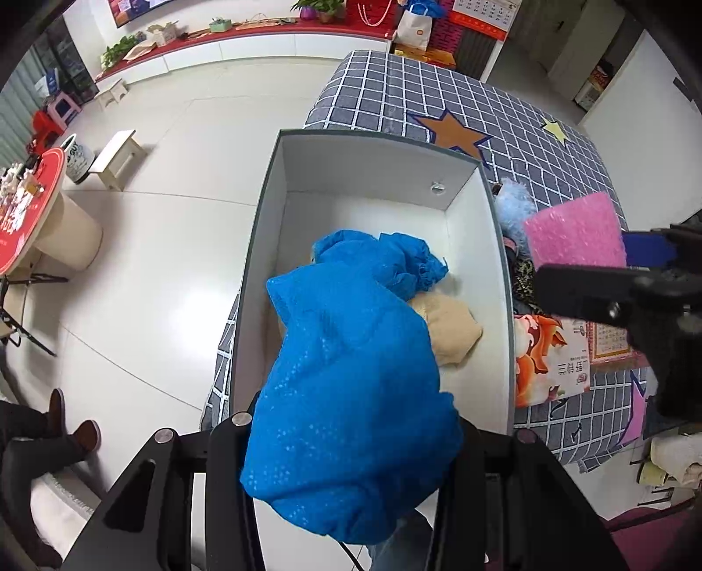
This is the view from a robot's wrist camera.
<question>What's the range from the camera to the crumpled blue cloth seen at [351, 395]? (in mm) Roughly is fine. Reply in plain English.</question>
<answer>From where the picture was taken, the crumpled blue cloth seen at [351, 395] is about 58 millimetres away.</answer>
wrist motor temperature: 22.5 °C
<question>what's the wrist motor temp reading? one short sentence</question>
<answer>The wrist motor temperature is 22.5 °C.</answer>
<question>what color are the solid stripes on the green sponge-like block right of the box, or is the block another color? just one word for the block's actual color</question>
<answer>Pink</answer>
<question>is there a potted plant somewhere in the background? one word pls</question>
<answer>Yes</answer>
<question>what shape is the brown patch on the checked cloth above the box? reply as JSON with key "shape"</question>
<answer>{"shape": "star"}</answer>
